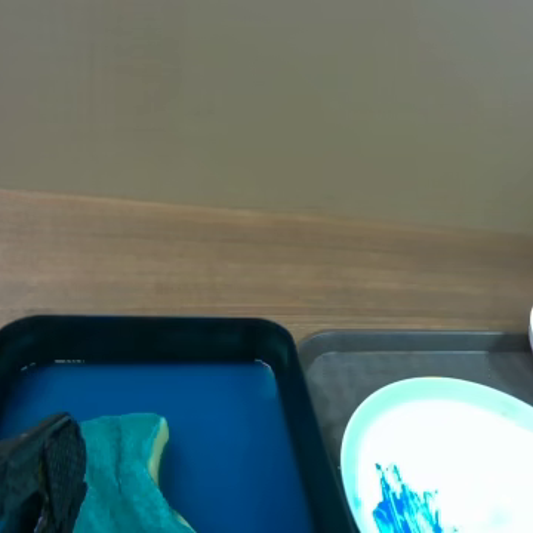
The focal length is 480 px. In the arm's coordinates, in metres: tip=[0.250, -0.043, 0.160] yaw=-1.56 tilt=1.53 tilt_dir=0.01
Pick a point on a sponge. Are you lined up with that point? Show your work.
Sponge: pixel (123, 458)
Where the gripper would land, going straight down: below the picture
Error right in the picture: about -0.074 m
Error up in the picture: about 0.101 m
Picture right, in the arm's axes = (cos(yaw), sin(yaw)) = (cos(-1.56), sin(-1.56)) = (0.011, -1.000)
Picture up, in the arm's axes = (-sin(yaw), cos(yaw)) = (1.000, 0.011)
Move = error right * picture right + error up * picture up = -0.074 * (0.011, -1.000) + 0.101 * (1.000, 0.011) = (0.100, 0.075) m
Target = tip + move = (0.250, -0.043) + (0.100, 0.075) = (0.350, 0.032) m
Distance to move = sqrt(0.100^2 + 0.075^2) = 0.125 m
Lined up (within 0.02 m)? 0.125 >= 0.02, so no
